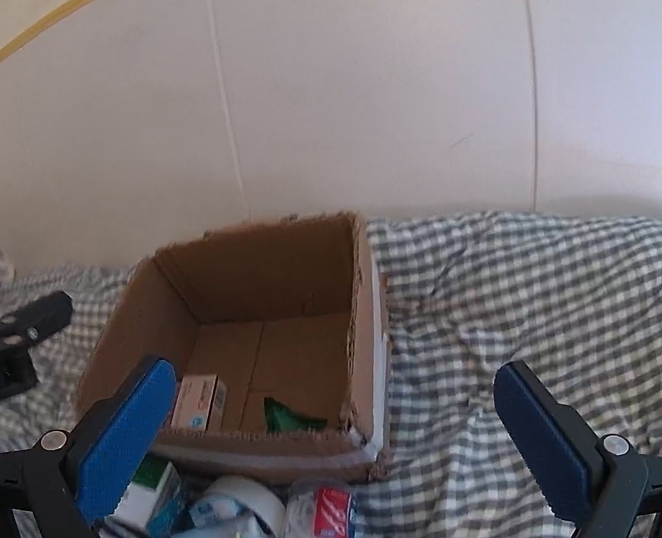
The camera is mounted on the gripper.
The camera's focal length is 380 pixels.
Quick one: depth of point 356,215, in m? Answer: Close to 0.353 meters.
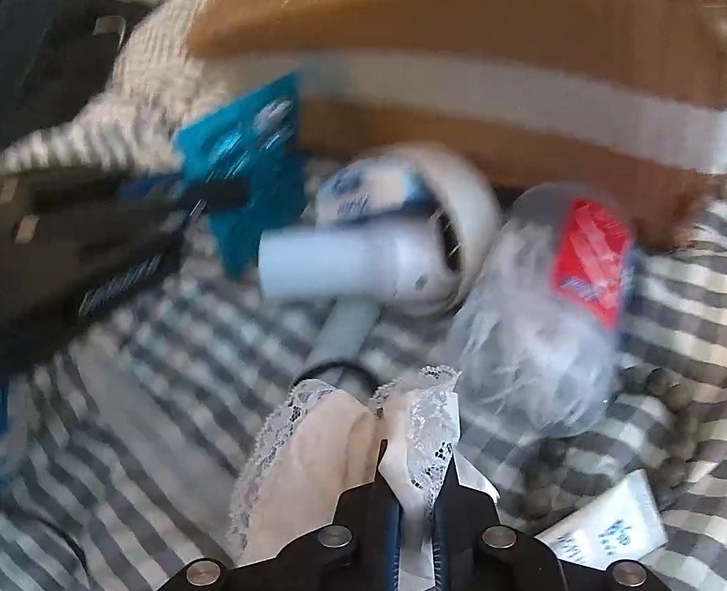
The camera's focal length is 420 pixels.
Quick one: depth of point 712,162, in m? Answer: Close to 0.098 meters.
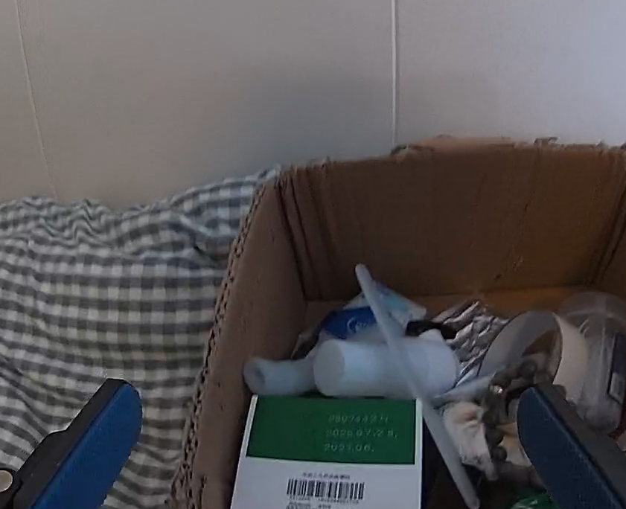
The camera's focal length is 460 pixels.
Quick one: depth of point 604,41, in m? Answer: Close to 0.297 meters.
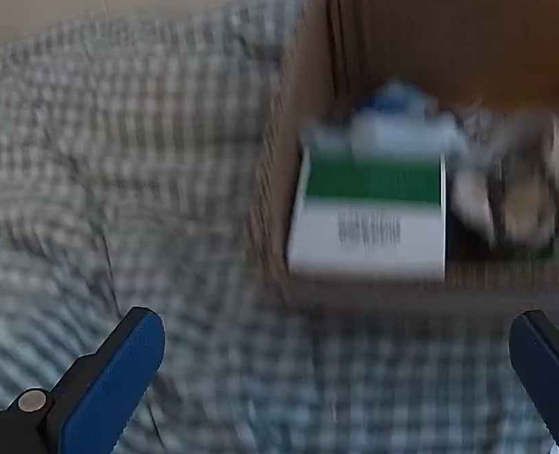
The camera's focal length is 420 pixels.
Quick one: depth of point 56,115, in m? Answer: Close to 0.357 meters.
